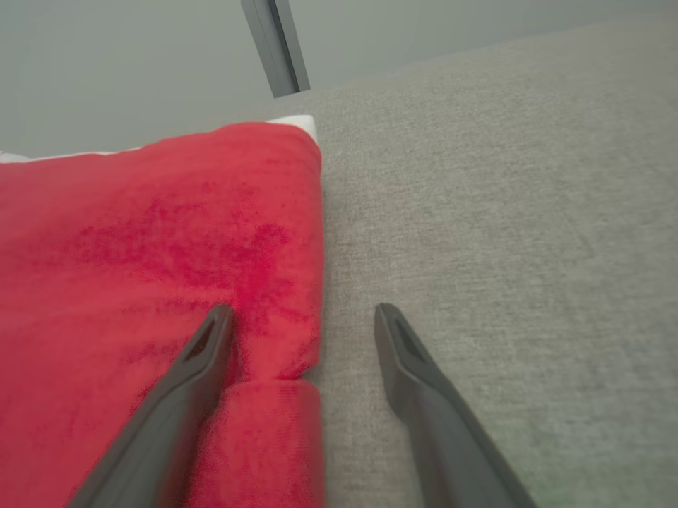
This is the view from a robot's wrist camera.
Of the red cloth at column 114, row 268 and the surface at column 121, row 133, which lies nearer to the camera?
the red cloth at column 114, row 268
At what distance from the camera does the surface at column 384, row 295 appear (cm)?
10.9 centimetres
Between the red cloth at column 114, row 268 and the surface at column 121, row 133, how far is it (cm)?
66.9 centimetres
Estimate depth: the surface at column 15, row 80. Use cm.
55.6 centimetres
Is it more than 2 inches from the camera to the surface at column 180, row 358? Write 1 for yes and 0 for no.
1
